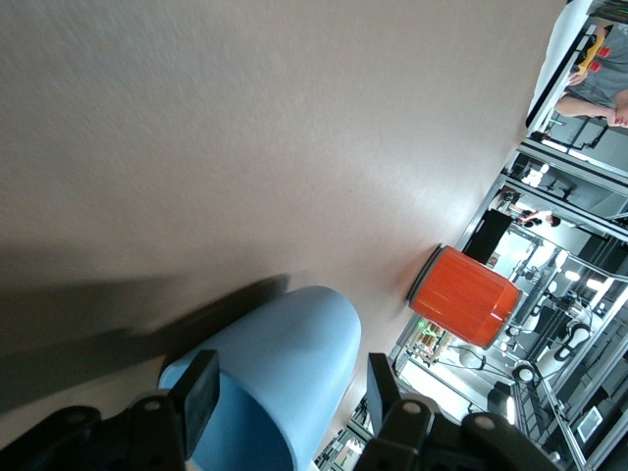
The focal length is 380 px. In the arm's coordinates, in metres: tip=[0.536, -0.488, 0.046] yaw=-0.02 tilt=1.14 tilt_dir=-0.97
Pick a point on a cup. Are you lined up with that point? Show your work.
Cup: at (286, 354)
Spot straight below the gripper: (286, 378)
Error right in the image: about 0.009 m
Error up in the image: about -0.003 m
Image right, in the arm's axes = (cos(yaw), sin(yaw)) = (cos(-0.02), sin(-0.02)) = (1.000, -0.020)
Image up, in the arm's axes = (-sin(yaw), cos(yaw)) = (0.020, 1.000)
Move = error right * image right + error up * image up = 0.009 * (1.000, -0.020) + (-0.003) * (0.020, 1.000) = (0.009, -0.003) m
Goal = tip + move = (0.536, -0.488) + (0.009, -0.003) = (0.545, -0.491) m
Length of the move = sqrt(0.009^2 + (-0.003)^2) = 0.009 m
Lined up (within 0.02 m)? 0.009 < 0.02, so yes
